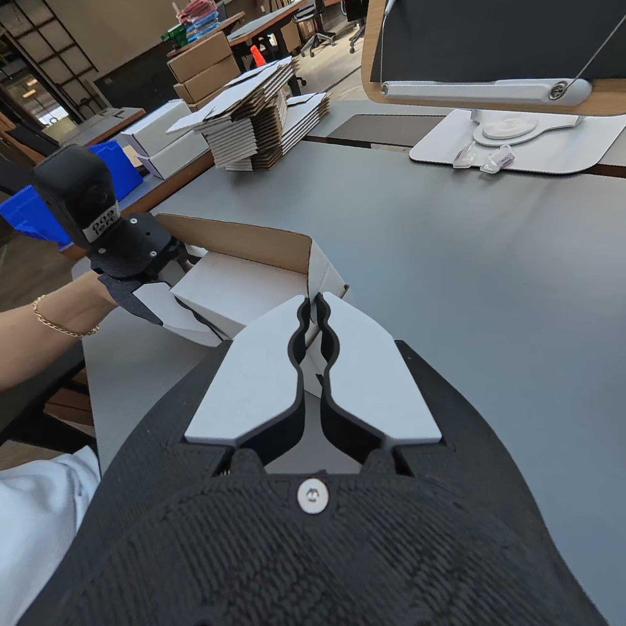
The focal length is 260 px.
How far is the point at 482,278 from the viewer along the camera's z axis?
0.839 ft

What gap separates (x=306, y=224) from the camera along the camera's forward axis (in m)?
0.406

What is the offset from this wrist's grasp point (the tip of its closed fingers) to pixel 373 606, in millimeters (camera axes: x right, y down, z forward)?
(8, 50, -107)

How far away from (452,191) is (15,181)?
1.460m

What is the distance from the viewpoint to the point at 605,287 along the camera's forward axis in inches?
8.43

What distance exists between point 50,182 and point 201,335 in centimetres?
14.1

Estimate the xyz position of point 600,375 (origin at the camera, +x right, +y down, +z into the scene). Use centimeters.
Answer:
(20.0, 4.4, 18.3)

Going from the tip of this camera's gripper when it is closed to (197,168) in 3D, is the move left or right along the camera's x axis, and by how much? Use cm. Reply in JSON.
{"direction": "left", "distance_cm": 30.9}

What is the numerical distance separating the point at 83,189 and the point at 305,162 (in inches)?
17.19

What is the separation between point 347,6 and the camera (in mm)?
1629

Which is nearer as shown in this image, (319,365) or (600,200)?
(319,365)

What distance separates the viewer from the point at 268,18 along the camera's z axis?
250.5 centimetres

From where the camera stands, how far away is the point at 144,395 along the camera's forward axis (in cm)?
31.1

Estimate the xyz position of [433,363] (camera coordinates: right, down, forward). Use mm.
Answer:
(103, 43, 225)

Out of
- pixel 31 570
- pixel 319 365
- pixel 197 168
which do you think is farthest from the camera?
pixel 197 168

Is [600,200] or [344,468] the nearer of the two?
[344,468]

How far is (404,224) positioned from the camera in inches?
13.16

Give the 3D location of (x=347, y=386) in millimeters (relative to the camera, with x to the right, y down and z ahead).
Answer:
(10, 22, 78)

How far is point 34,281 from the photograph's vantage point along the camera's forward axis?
9.190 feet

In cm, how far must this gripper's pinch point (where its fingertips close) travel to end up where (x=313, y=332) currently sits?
2.2

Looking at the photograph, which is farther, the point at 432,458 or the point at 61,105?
the point at 61,105

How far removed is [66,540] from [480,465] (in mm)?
403

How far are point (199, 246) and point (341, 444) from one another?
0.739 feet

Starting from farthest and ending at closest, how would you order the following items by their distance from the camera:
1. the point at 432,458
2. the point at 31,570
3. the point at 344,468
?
the point at 31,570 > the point at 344,468 > the point at 432,458

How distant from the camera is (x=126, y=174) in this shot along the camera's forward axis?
69.9 cm

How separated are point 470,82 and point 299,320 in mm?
332

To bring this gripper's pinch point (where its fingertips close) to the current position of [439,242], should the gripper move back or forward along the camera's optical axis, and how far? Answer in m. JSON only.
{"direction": "forward", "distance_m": 0.154}
